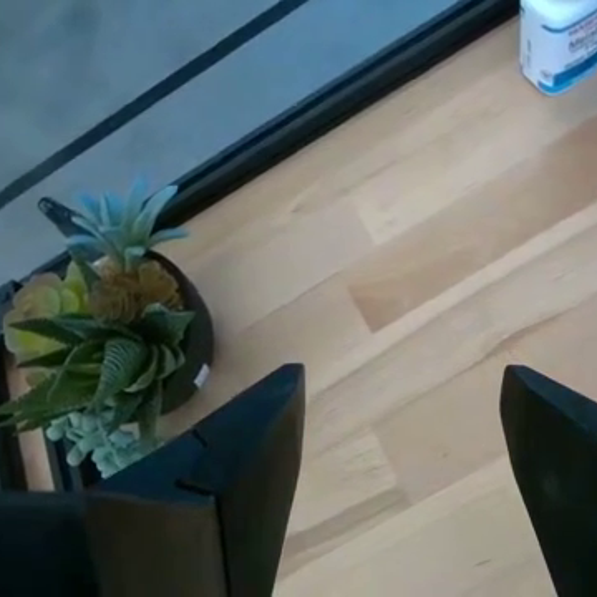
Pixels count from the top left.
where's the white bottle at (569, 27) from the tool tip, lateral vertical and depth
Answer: 4.2 inches to the right, then 3.8 inches up, then 8.9 inches forward.
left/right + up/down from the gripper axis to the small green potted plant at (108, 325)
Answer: 4.9 inches to the left, then 1.6 inches down.
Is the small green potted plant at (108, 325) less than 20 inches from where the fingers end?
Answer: Yes.
